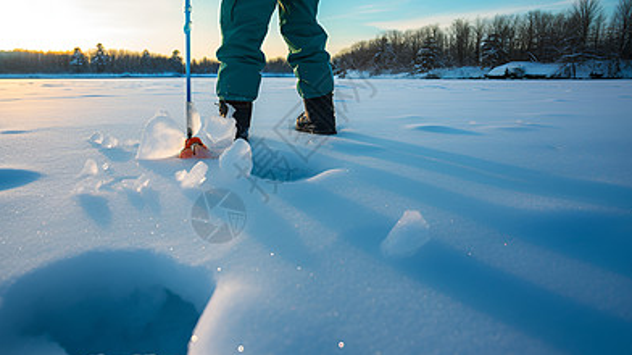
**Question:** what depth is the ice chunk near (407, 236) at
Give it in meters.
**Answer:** 0.89

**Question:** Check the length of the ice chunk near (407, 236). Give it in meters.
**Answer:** 0.12

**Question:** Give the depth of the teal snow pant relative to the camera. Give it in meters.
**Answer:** 2.05

